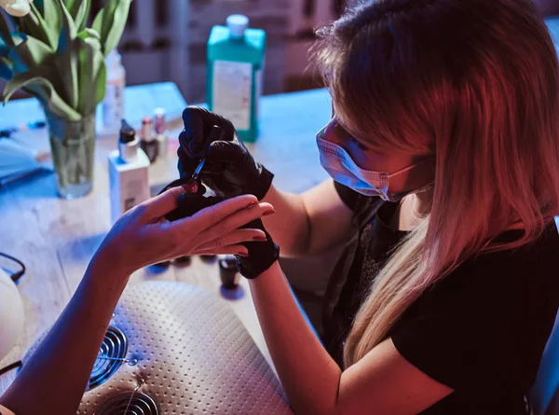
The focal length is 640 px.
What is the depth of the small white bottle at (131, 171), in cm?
101.3
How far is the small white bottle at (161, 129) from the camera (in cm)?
121.6
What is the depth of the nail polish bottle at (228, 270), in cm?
96.7
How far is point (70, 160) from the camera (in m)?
1.071
